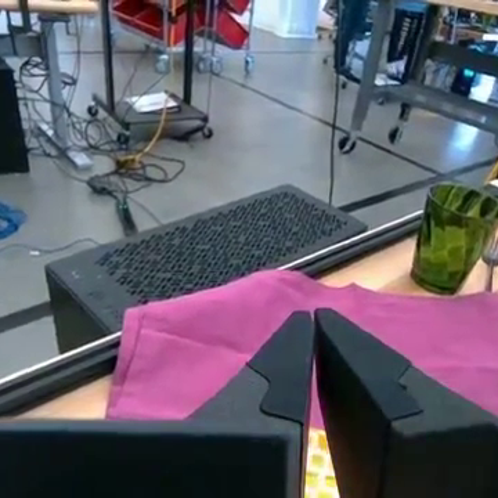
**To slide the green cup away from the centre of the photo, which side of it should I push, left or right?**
left

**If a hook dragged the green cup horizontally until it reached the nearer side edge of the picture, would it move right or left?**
right

